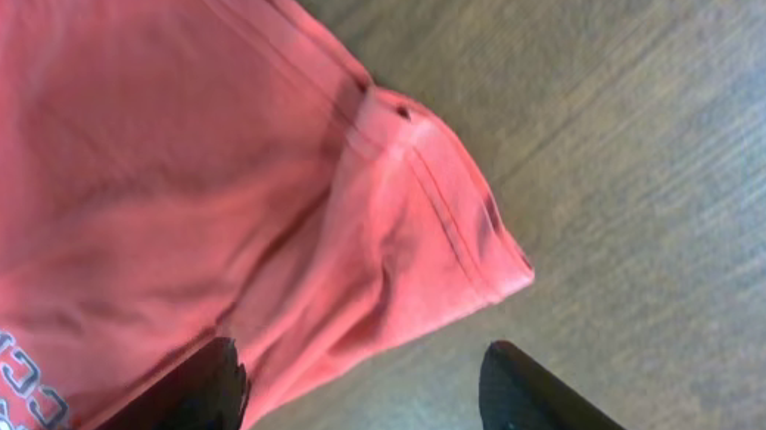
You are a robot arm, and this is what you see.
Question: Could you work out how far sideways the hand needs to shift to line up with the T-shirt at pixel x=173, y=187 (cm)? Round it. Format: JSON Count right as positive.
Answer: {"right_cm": -10}

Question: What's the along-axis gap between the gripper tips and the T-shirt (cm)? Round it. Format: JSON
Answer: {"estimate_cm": 15}

